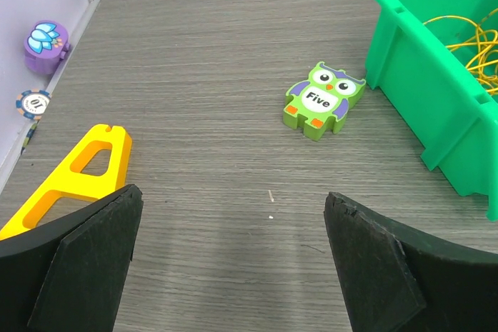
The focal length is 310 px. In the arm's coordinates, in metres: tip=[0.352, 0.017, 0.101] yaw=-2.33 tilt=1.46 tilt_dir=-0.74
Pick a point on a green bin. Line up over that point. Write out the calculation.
Green bin: pixel (459, 119)
Spot straight below the gripper: (250, 254)
Error right in the picture ≈ 0.138 m
Error up in the picture ≈ 0.059 m
Picture right, in the arm's axes = (cos(yaw), sin(yaw)) = (cos(-2.33), sin(-2.33)) = (-0.688, -0.725)
Picture up, in the arm's axes = (-sin(yaw), cos(yaw)) = (0.725, -0.688)
Move = error right × picture right + error up × picture up = 0.138 × (-0.688, -0.725) + 0.059 × (0.725, -0.688) = (-0.052, -0.141) m
Target = tip + move = (0.352, 0.017) + (-0.052, -0.141) = (0.300, -0.124) m
Length of the move = √((-0.052)² + (-0.141)²) = 0.150 m
Lined up before the move (within 0.02 m)? 0.150 ≥ 0.02, so no
